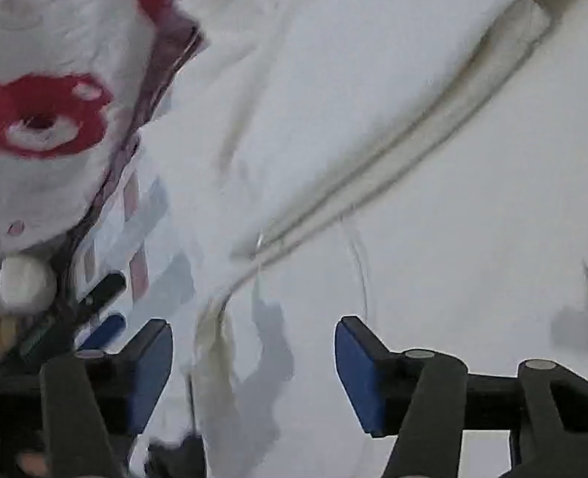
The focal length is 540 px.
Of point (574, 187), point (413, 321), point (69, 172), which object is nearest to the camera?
point (574, 187)

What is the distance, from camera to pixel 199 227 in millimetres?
445

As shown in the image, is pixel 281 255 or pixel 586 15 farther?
pixel 281 255

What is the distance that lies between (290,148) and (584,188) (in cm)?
20.4

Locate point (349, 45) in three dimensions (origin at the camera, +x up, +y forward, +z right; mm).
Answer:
(129, 350, 38)

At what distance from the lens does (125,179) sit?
0.690 m

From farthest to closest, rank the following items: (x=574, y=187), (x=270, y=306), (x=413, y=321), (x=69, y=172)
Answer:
(x=69, y=172), (x=270, y=306), (x=413, y=321), (x=574, y=187)

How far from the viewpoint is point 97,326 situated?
2.128 ft

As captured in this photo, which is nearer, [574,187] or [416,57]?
[574,187]

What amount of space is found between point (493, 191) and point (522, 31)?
8.5 centimetres

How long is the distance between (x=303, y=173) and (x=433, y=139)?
91 mm

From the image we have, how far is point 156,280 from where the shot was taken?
21.56 inches

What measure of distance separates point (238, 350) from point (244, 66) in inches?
9.70

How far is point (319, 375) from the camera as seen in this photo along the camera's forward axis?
333mm

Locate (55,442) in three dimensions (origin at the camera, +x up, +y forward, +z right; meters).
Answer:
(-0.028, 0.065, -0.031)

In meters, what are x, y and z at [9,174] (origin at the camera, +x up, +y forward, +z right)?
(0.105, 0.828, -0.476)

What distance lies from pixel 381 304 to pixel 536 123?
13.1cm

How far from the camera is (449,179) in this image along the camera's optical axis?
29.0 cm

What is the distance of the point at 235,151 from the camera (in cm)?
44.7

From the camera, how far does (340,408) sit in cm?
31.3

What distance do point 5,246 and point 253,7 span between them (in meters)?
0.737

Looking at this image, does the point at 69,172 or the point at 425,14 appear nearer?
the point at 425,14

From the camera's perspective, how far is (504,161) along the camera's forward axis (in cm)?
26.5
